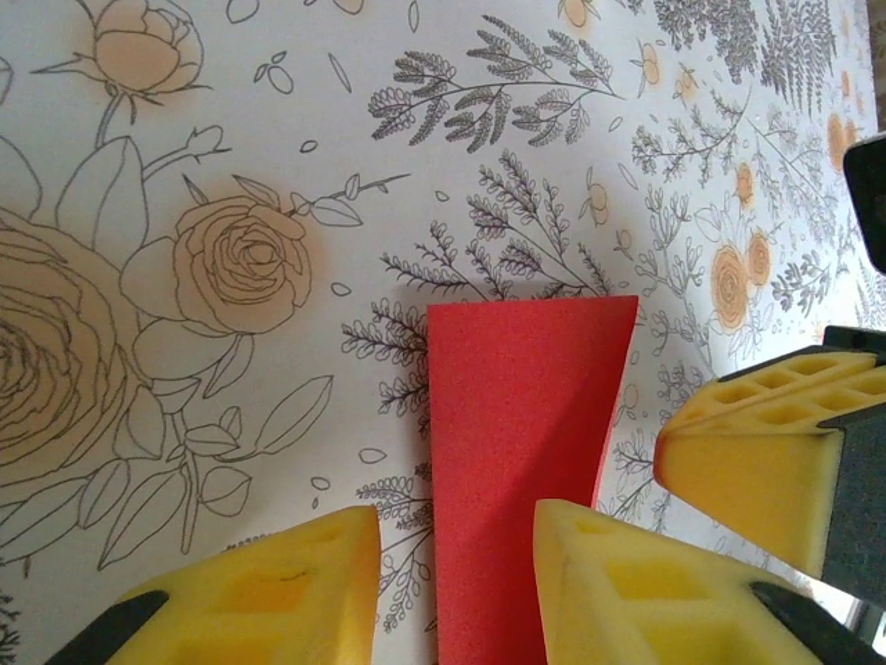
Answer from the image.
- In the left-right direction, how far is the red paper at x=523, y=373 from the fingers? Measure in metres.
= 0.017 to the right
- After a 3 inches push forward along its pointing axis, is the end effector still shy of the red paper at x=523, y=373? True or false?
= false
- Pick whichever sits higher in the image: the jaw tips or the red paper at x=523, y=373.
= the red paper at x=523, y=373
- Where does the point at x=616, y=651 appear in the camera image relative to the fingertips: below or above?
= below
